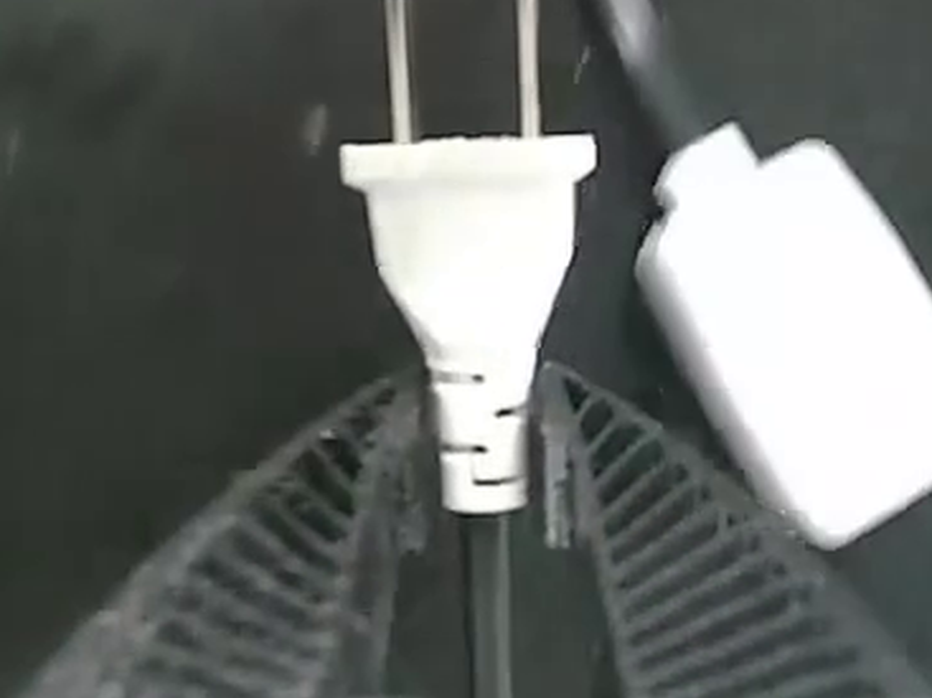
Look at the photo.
width of the white outlet socket?
3.5 centimetres.
Work out how far the white outlet socket is from the camera's viewpoint.
15.3 centimetres.
How long would a straight line from the white two-prong plug at pixel x=460, y=229 to the white outlet socket at pixel x=816, y=338 be?
6.2 centimetres.
